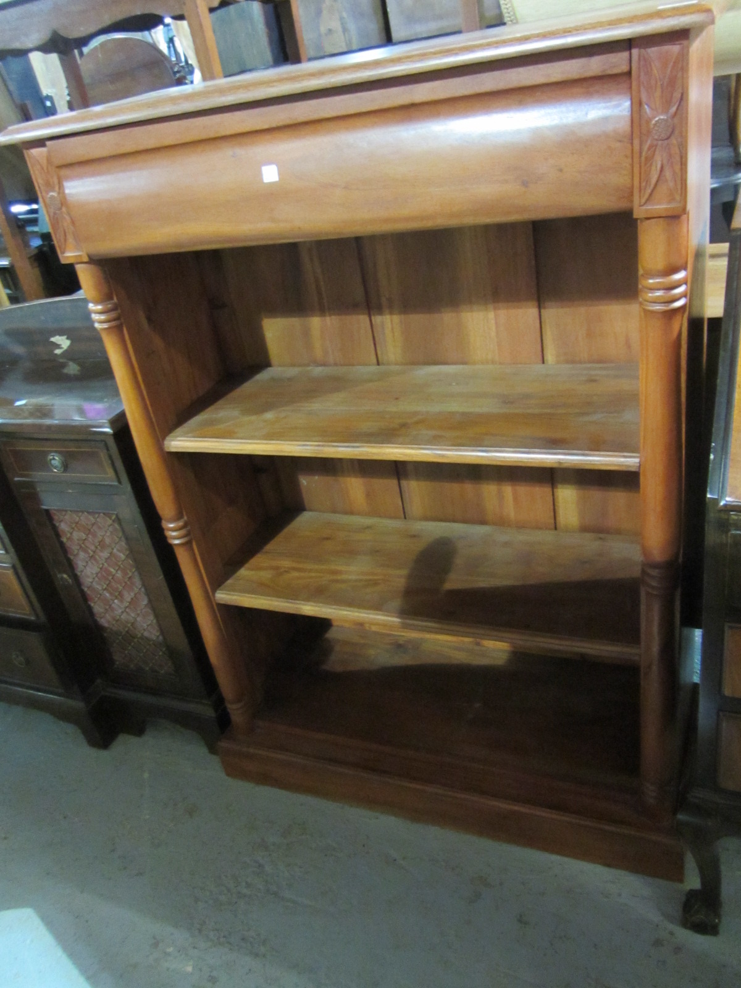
Set the gripper width for the carved rosette @ (660,128): how wide is it?
A: 0.12 m
B: 0.07 m
C: 0.02 m
D: 0.04 m
=> B
Check the length of the wooden shelf @ (426,415).
A: 1.59 m
B: 0.40 m
C: 0.79 m
=> C
Which is farther from the spot the photo was taken from, the carved rosette @ (660,128) or the wooden shelf @ (426,415)?
A: the carved rosette
B: the wooden shelf
=> B
I'm curious how long the carved rosette @ (660,128) is.
A: 0.21 m
B: 0.11 m
=> A
